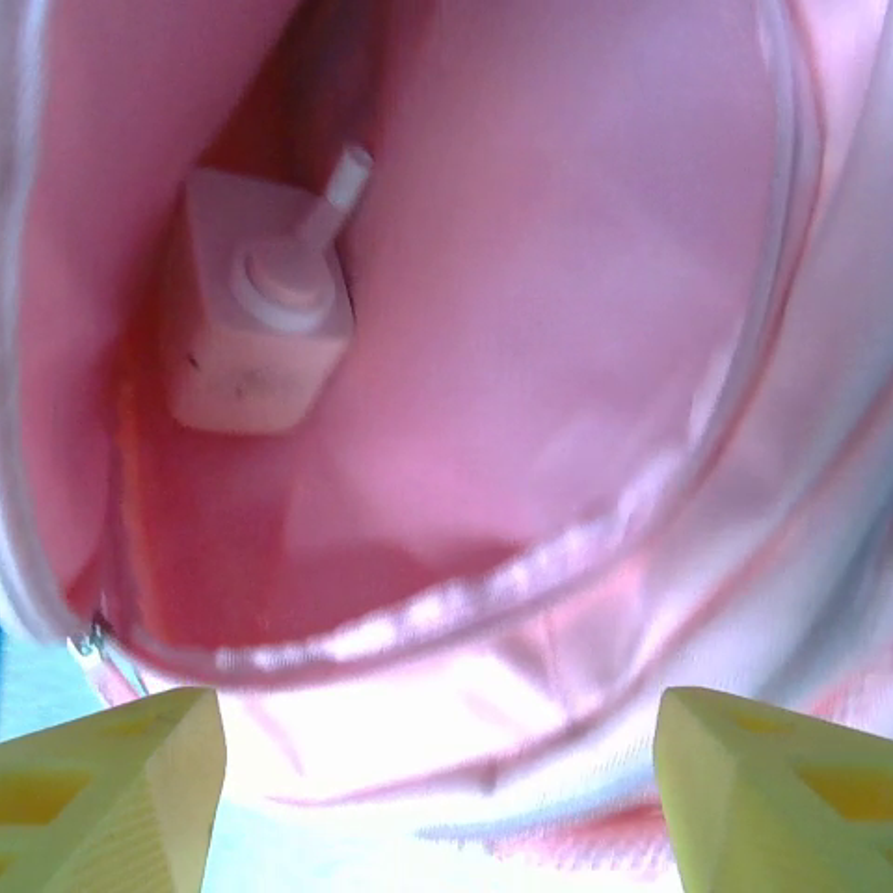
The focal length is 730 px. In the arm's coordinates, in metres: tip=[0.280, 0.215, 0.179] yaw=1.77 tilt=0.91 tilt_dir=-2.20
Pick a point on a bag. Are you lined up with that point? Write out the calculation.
Bag: pixel (611, 279)
Going straight down, the gripper lands at: (658, 671)
Error right in the picture ≈ -0.006 m
Error up in the picture ≈ 0.082 m
Picture right, in the arm's axes = (cos(yaw), sin(yaw)) = (cos(1.77), sin(1.77)) = (-0.198, 0.980)
Picture up, in the arm's axes = (-sin(yaw), cos(yaw)) = (-0.980, -0.198)
Move = error right × picture right + error up × picture up = -0.006 × (-0.198, 0.980) + 0.082 × (-0.980, -0.198) = (-0.079, -0.022) m
Goal = tip + move = (0.280, 0.215) + (-0.079, -0.022) = (0.201, 0.193) m
Distance to move = √((-0.079)² + (-0.022)²) = 0.082 m
Lined up (within 0.02 m)? 0.082 ≥ 0.02, so no
